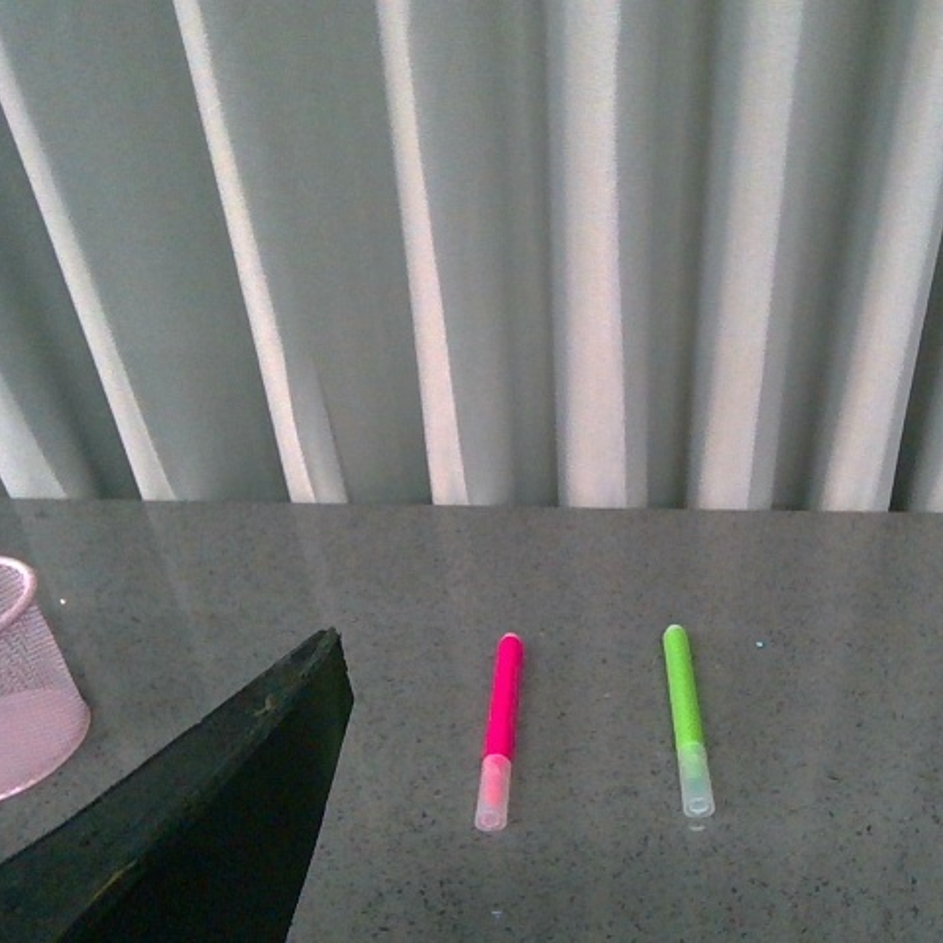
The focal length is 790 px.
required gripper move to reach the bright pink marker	58 millimetres left, then 266 millimetres down, then 246 millimetres forward.
